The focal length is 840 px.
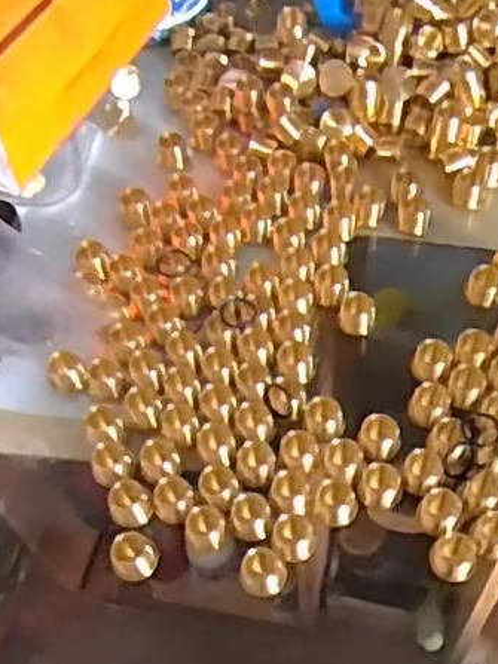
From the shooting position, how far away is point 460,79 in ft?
1.688

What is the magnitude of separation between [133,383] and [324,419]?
0.101m

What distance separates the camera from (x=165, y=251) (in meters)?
0.483

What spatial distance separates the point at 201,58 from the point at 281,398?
260 millimetres

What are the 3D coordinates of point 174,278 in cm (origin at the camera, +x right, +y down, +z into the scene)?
(-4.1, -2.9, 47.5)

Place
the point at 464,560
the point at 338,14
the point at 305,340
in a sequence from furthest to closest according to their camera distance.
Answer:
the point at 338,14 → the point at 305,340 → the point at 464,560

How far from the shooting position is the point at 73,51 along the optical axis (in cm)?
43.7

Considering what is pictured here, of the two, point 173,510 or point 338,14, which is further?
point 338,14

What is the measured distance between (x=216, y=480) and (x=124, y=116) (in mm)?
264

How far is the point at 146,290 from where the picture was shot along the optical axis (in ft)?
1.550

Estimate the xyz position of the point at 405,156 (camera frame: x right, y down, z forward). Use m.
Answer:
(0.094, -0.104, 0.510)

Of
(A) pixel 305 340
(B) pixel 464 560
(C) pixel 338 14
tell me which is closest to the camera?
(B) pixel 464 560

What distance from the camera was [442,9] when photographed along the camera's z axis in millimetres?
531

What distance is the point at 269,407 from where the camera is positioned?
425 mm

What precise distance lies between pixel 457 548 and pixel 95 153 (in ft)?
1.079

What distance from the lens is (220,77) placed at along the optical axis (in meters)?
0.563

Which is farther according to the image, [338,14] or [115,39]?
[338,14]

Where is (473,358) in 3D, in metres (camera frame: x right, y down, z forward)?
(0.116, 0.014, 0.430)

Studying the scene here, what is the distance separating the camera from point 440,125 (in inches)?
20.13

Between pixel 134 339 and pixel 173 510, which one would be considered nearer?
pixel 173 510

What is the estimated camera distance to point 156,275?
47.7 cm

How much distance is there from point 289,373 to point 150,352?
0.239ft

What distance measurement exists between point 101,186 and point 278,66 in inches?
5.31
